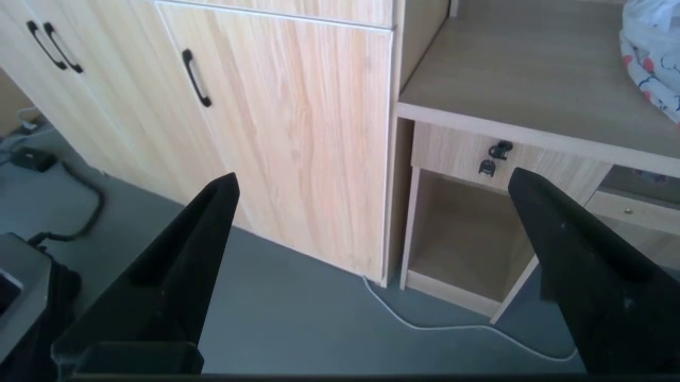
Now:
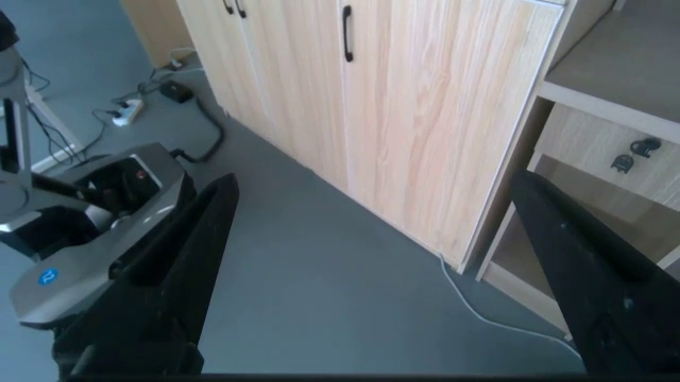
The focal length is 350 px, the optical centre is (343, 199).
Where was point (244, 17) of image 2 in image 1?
[81, 71]
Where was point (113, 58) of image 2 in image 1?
out of view
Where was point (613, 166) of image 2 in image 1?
[480, 171]
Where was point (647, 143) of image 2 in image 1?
[501, 147]
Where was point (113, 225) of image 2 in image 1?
out of view
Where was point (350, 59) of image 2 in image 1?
[208, 104]
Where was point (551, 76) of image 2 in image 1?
[404, 97]
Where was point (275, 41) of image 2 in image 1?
[125, 94]
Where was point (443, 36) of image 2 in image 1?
[291, 70]
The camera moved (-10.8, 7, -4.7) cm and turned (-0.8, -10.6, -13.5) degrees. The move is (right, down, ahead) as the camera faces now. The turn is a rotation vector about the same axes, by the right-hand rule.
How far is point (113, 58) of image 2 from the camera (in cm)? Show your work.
In image 1: out of view, so can't triangulate
Depth by eye ≈ 191.1 cm
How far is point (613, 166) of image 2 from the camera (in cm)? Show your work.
In image 1: (480, 171)
Lens distortion: small
Without the rotation = (480, 171) rotated by (0.8, 10.6, 13.5) degrees = (565, 207)
Disparity in x = 565 - 613 = -48 px
Pixels from centre = 565 - 343 = 222 px
Depth = (focal length * move right - pixels from centre * move ahead) / disparity = (350 * (-10.8) - 222 * (-4.7)) / (-48) = (-3780 - (-1043.4)) / (-48) = -2736.6 / (-48) = 57.0 cm
